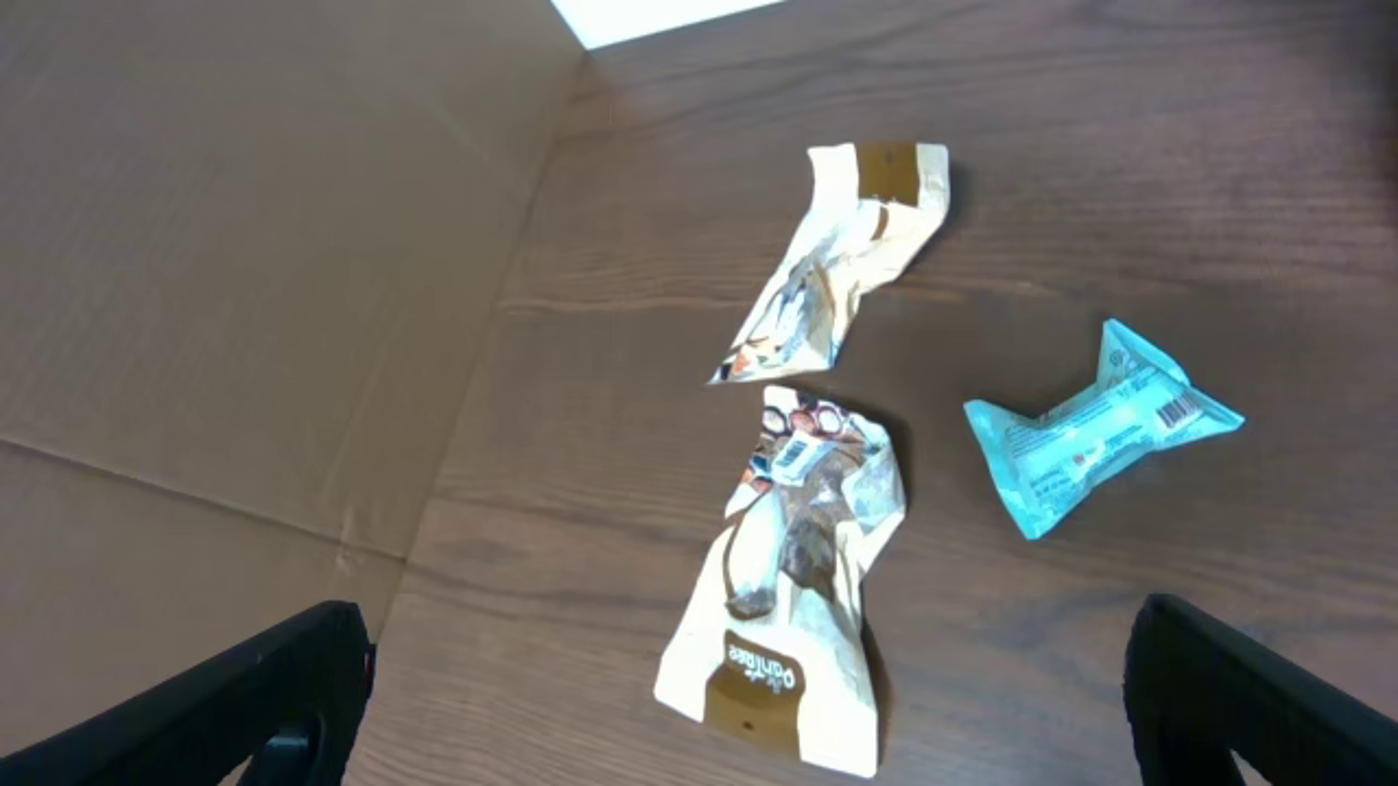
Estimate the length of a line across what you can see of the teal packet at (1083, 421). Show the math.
Real span ~ 11.2 cm
Endpoints: (992, 472), (1180, 369)
Span in the image = sqrt((1180 - 992)**2 + (472 - 369)**2) = 214 px
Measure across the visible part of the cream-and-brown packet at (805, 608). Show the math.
Real span ~ 20.1 cm
Endpoints: (758, 742), (870, 423)
Span in the image = sqrt((870 - 758)**2 + (742 - 423)**2) = 338 px
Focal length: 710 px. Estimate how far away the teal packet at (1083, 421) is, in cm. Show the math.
Depth = focal length * real span / span in the image = 710 * 11.2 / 214 = 37.2 cm
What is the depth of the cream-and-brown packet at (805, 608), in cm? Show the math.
Depth = focal length * real span / span in the image = 710 * 20.1 / 338 = 42.2 cm
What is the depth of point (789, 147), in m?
0.621
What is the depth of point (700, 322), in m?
0.587
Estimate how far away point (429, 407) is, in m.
0.644
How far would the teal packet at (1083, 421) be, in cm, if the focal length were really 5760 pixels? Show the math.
Depth = focal length * real span / span in the image = 5760 * 11.2 / 214 = 301.5 cm
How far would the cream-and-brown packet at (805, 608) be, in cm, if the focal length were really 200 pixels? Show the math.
Depth = focal length * real span / span in the image = 200 * 20.1 / 338 = 11.9 cm
